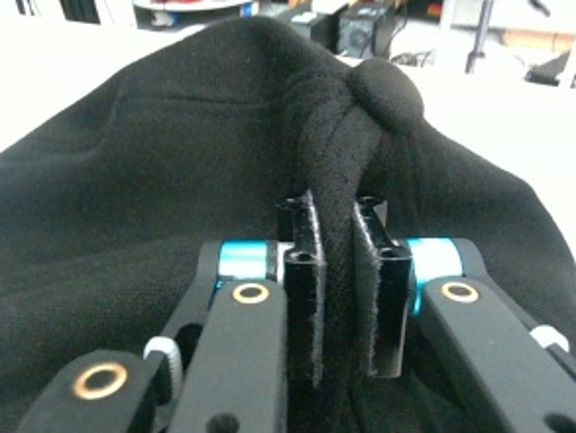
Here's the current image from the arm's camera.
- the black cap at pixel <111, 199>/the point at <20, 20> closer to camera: The black cap at pixel <111, 199>.
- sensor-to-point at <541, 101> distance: 13.8 inches.
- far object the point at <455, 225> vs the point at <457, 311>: The point at <455, 225>.
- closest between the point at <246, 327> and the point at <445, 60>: The point at <246, 327>.
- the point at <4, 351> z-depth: 4.4 inches.
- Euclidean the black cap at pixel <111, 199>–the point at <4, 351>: 2.2 inches.
